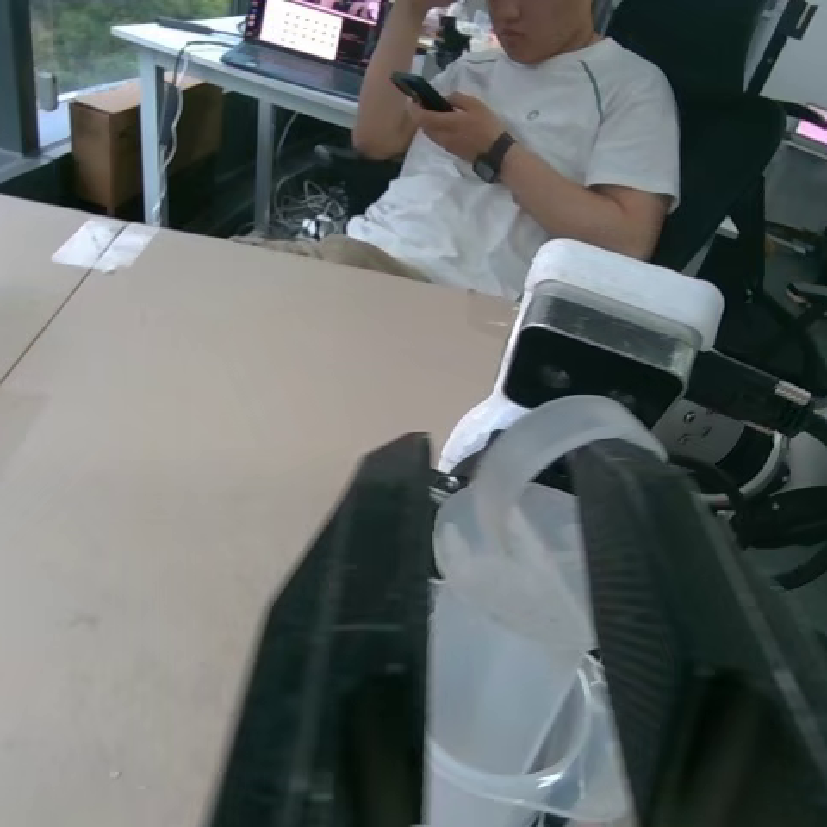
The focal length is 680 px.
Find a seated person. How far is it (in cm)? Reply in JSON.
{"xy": [528, 138], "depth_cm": 97.3}
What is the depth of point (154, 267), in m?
0.544
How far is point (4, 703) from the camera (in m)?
0.258
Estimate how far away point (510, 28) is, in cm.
95.7
